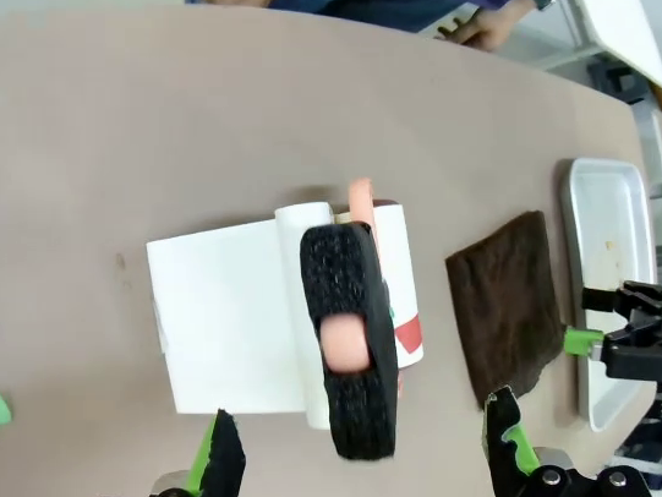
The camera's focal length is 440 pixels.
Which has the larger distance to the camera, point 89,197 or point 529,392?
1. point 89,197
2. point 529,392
2. point 529,392

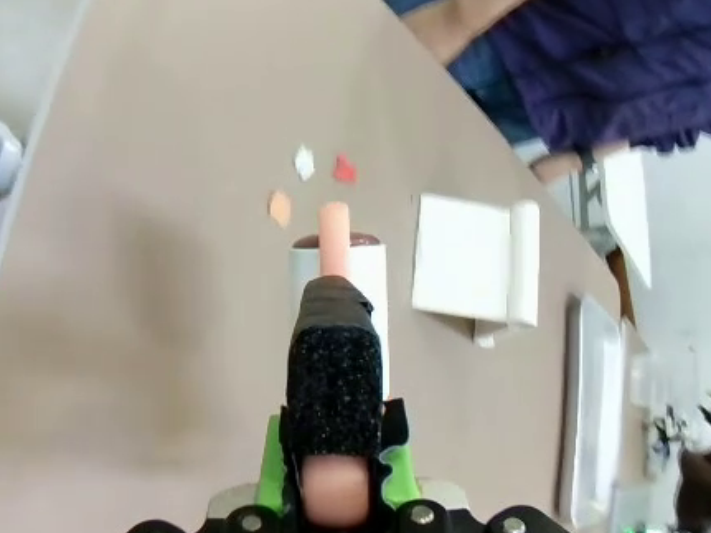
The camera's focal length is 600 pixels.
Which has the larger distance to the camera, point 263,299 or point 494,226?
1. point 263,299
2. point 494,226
2. point 494,226

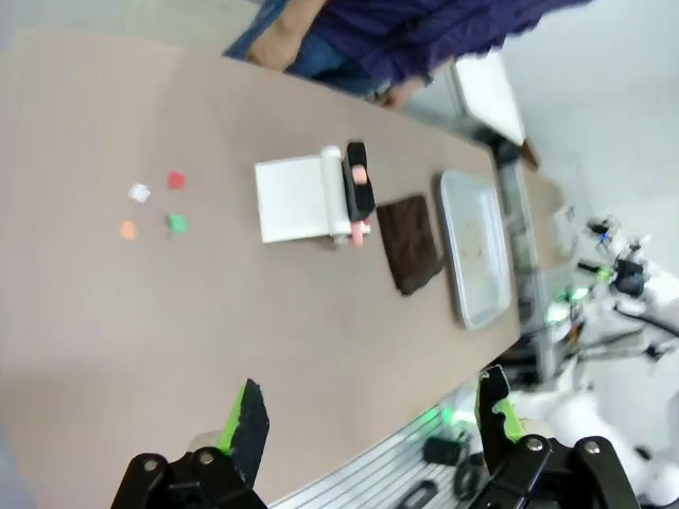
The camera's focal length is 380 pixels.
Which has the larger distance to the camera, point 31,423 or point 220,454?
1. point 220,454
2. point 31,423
2. point 31,423

